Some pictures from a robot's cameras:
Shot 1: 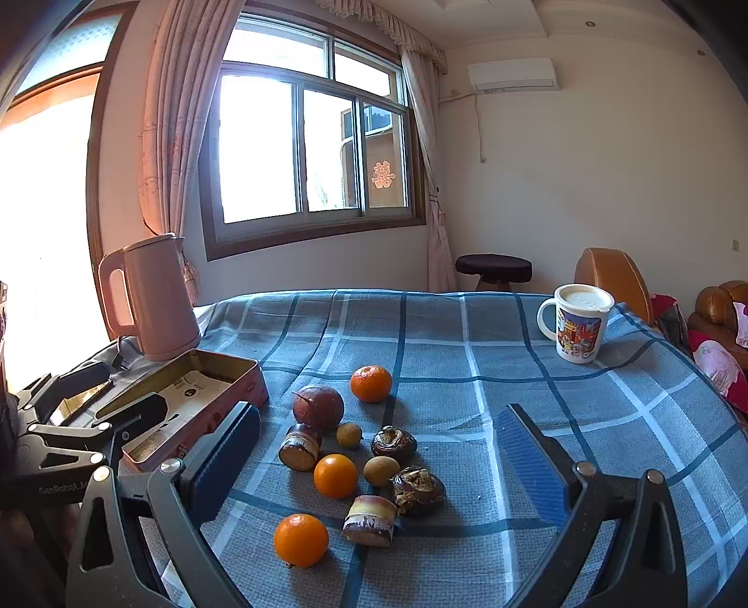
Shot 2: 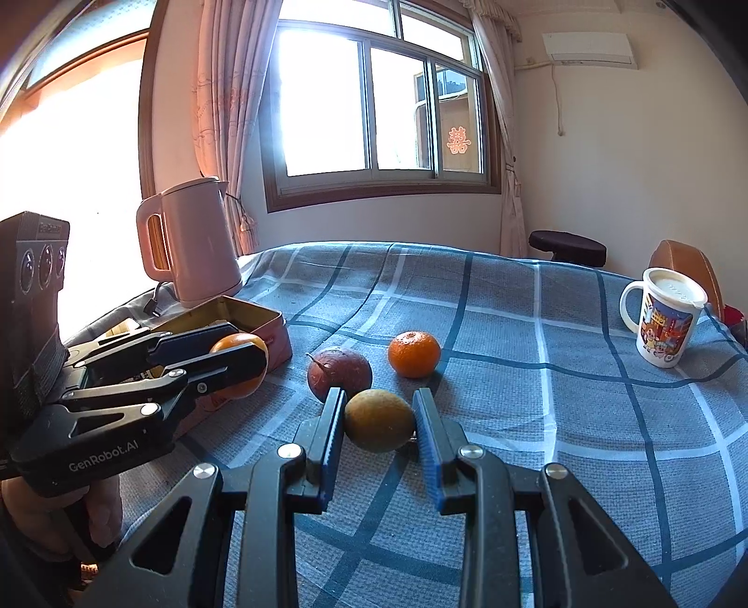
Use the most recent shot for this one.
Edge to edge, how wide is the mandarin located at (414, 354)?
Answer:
It's about 0.049 meters across.
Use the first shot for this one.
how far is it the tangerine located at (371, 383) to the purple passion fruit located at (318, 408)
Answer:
About 0.074 meters apart.
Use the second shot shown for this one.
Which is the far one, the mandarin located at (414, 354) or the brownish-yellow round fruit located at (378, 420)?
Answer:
The mandarin lies farther out.
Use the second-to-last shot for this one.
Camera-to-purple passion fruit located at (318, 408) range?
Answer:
Looks like 0.259 meters.
